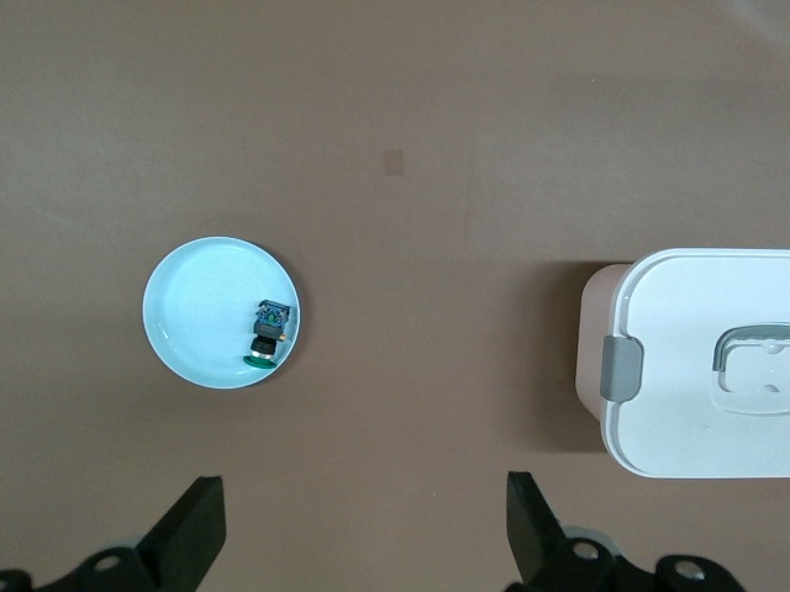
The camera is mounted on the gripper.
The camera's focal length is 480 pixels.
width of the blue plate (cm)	19
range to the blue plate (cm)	58
